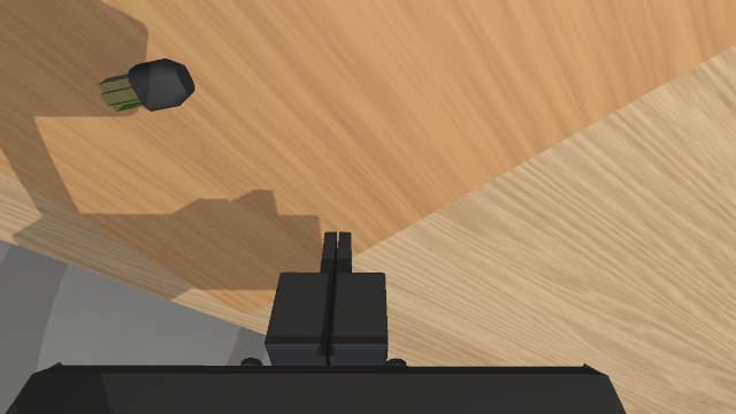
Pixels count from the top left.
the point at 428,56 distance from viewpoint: 149 mm.
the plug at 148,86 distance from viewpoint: 145 mm.
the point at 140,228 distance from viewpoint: 210 mm.
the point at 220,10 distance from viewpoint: 140 mm.
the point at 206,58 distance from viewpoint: 151 mm.
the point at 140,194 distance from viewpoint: 195 mm.
